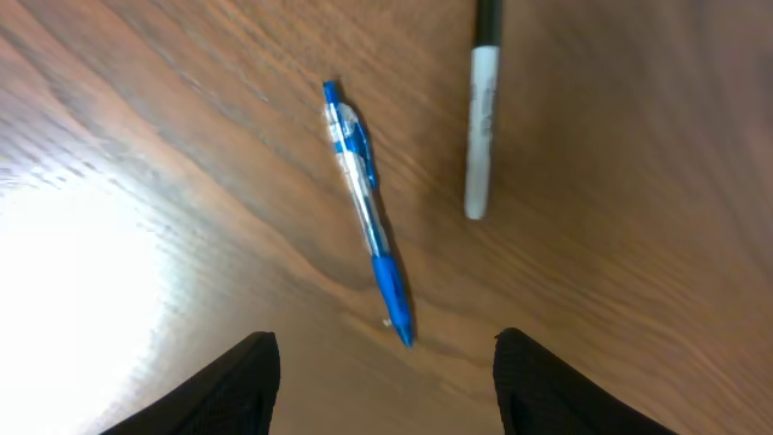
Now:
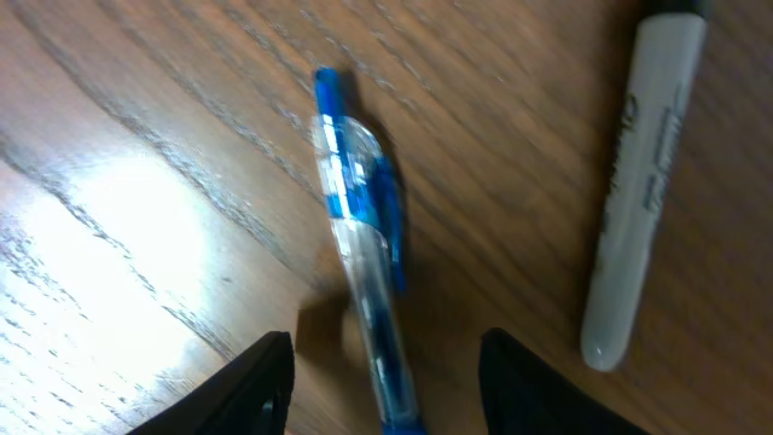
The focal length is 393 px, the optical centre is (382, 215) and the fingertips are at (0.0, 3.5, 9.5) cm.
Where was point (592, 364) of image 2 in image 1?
[471, 216]
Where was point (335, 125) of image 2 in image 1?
[335, 107]
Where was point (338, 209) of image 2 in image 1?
[340, 148]
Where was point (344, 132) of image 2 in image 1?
[340, 110]
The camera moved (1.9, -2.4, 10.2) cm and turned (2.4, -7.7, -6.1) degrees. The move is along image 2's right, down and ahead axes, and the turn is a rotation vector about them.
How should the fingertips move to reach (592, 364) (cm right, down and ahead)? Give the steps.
In image 1: (471, 216)
Lens distortion: small
With the camera's turn undone = (471, 216) rotated by (-2.4, 7.7, 6.1) degrees = (527, 246)
Shift in y = 246 - 364 = -118 px
Pixels from centre = 246 - 215 = 31 px
Depth = (focal length × move down - pixels from centre × move ahead) / shift = (393 × (-2.4) - 31 × 10.2) / (-118) = (-943.2 - 316.2) / (-118) = -1259.4 / (-118) = 10.7 cm
Right of the camera = (x - centre x) × depth / focal length = (592 - 382) × 10.7 / 393 = 5.7 cm
Down from the camera = (y - centre y) × depth / focal length = (364 - 215) × 10.7 / 393 = 4.1 cm
Offset = (right, down, depth) - fingertips = (5.7, 4.1, 10.7) - (0.0, 3.5, 9.5) = (5.7, 0.6, 1.2) cm
Would closing now pinch that exact spot? no
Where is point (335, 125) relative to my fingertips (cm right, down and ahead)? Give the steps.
In image 1: (335, 107)
Lens distortion: small
With the camera's turn undone = (335, 107) rotated by (-2.4, 7.7, 6.1) degrees = (399, 123)
Shift in x = 399 - 335 = 64 px
Pixels from centre = 399 - 382 = 17 px
Depth = (focal length × move right - pixels from centre × move ahead) / shift = (393 × 1.9 - 17 × 10.2) / 64 = (746.7 - 173.4) / 64 = 573.3 / 64 = 9.0 cm
Right of the camera = (x - centre x) × depth / focal length = (335 - 382) × 9.0 / 393 = -1.1 cm
Down from the camera = (y - centre y) × depth / focal length = (125 - 215) × 9.0 / 393 = -2.1 cm
Offset = (right, down, depth) - fingertips = (-1.1, -2.1, 9.0) - (0.0, 3.5, 9.5) = (-1.1, -5.6, -0.5) cm
Would closing now pinch that exact spot? no
